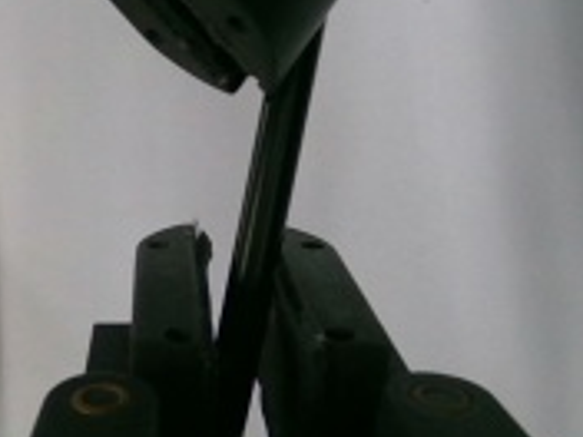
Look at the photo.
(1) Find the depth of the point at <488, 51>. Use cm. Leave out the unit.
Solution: 16.9
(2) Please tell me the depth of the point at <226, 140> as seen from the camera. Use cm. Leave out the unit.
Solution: 20.7
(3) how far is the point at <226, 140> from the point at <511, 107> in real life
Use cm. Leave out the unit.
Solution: 7.7
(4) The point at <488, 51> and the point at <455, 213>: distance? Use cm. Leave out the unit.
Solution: 3.6
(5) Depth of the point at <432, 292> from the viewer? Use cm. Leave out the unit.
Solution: 17.1
